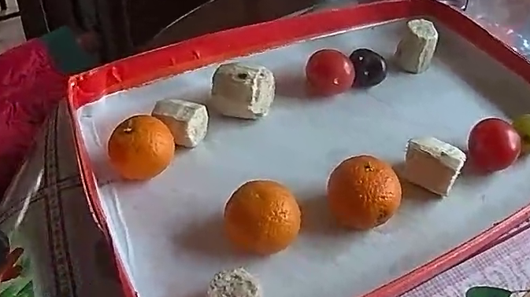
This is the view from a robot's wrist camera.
Hey, how wide's the orange at pixel (363, 189)?
0.036 m
Which one is more in the foreground, the pale crumbly chunk at pixel (433, 165) or the small beige chunk at pixel (231, 289)?
the small beige chunk
How far from the camera would you say the red-rimmed white tray is?
0.236 m
